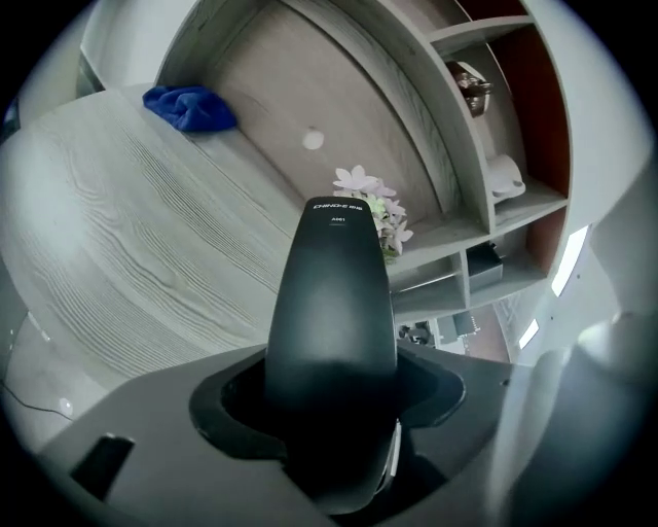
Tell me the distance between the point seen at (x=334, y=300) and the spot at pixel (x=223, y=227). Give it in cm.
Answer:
It's about 20.3 cm.
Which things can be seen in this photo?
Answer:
There is a blue cloth, a pale wood-grain tabletop, some flowers, shelves with a white cup-like item and a shiny metallic item, and a black device in the foreground.
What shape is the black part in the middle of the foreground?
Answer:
It is long and tapered, with a rounded far end that is narrower than its base.
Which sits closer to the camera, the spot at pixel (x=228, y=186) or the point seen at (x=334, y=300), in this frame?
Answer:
I'd say the point seen at (x=334, y=300).
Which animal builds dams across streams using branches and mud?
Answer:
The beaver
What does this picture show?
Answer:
A fisheye view from a robot or gripper camera shows a dark device in front of a pale wood-grain table, with shelves holding a few items behind it.
